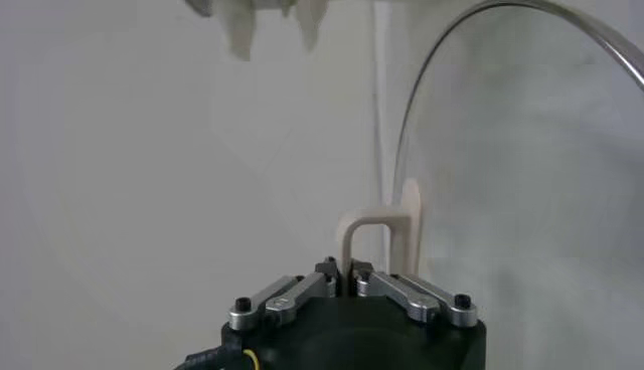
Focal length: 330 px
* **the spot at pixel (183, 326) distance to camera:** 60 cm.
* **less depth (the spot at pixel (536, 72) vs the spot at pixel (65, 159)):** The spot at pixel (536, 72).
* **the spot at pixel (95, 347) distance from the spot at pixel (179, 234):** 26 cm.
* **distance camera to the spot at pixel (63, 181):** 55 cm.
